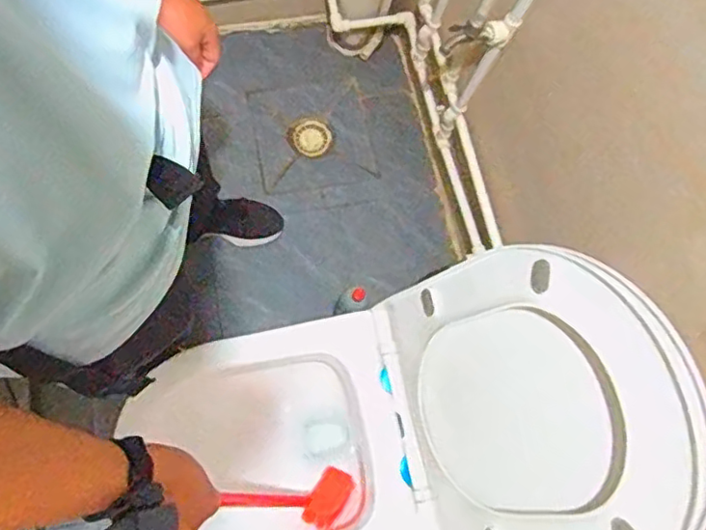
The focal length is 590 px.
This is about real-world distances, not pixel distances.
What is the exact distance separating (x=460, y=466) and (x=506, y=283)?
28.3cm

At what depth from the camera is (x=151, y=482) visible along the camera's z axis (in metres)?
0.500

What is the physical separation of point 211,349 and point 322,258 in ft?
1.704

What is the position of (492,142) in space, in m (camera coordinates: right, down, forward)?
(0.258, -0.237, 1.141)

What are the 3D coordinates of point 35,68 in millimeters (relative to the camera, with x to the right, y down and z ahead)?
(-143, -88, 245)

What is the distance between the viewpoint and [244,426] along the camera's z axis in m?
1.047

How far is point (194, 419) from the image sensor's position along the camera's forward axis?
3.366ft

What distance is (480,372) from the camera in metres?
0.855

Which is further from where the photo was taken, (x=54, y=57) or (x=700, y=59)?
(x=700, y=59)

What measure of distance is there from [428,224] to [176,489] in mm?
980

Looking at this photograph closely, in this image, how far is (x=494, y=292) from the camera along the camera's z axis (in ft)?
2.379

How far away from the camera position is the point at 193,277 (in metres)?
1.307

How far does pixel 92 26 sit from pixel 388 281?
114.6 centimetres

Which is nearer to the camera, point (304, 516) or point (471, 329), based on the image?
point (471, 329)

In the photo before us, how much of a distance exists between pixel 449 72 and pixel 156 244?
918 mm

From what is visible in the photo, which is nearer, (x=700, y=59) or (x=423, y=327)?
(x=700, y=59)

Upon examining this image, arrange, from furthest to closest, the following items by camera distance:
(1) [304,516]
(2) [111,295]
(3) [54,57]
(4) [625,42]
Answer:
(1) [304,516] → (4) [625,42] → (2) [111,295] → (3) [54,57]

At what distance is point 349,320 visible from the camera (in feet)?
3.116

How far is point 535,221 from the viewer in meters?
1.057

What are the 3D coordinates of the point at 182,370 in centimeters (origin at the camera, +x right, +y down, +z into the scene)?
(-29.7, 17.7, 101.0)

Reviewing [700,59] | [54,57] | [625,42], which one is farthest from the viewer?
[625,42]

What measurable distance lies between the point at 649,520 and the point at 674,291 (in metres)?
0.322

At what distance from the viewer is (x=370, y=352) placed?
0.939m
